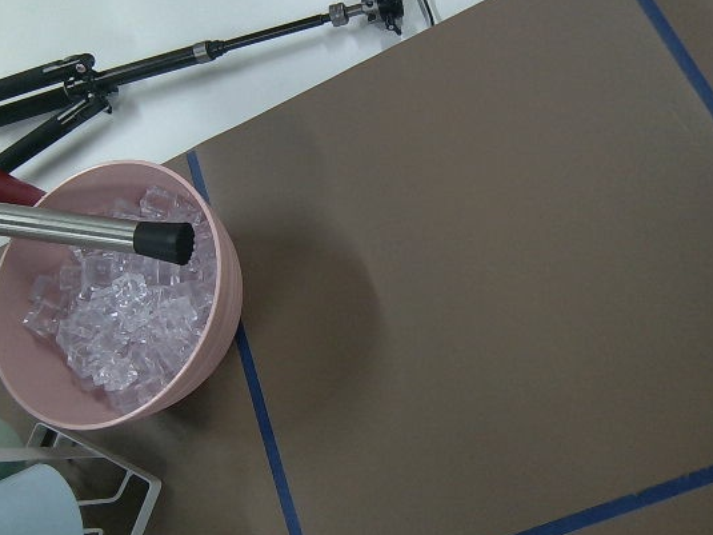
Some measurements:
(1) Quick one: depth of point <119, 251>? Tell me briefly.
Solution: 47.0 centimeters or so.
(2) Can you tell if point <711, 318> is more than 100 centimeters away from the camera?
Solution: no
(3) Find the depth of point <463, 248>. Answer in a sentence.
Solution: The camera is 47.1 centimeters from point <463, 248>.
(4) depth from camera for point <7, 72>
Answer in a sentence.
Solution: It's 82.6 centimeters away.
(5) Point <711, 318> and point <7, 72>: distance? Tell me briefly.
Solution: About 85.8 centimeters apart.
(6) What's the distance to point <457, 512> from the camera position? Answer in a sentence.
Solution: The camera is 42.4 centimeters from point <457, 512>.
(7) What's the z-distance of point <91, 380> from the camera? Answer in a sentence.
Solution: That's 47.6 centimeters.
